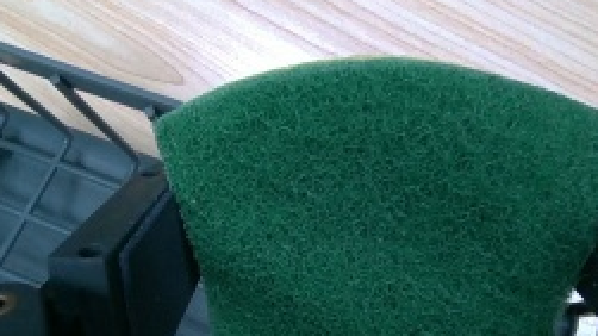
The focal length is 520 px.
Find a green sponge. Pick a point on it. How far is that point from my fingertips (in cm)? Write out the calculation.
Where the fingertips would meet: at (383, 203), depth ≈ 11.2 cm
Green sponge: at (394, 184), depth ≈ 8.1 cm
Ahead = object depth − fingertip depth = 8.1 − 11.2 = -3.1 cm
Right of the fingertips ≈ -0.1 cm
Down from the fingertips ≈ -0.5 cm
Distance = √(ahead² + right² + down²) = √((-3.1)² + (-0.1)² + (-0.5)²) = 3.1 cm
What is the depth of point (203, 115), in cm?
8.1
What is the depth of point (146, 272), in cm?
7.3
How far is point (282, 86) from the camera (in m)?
0.08
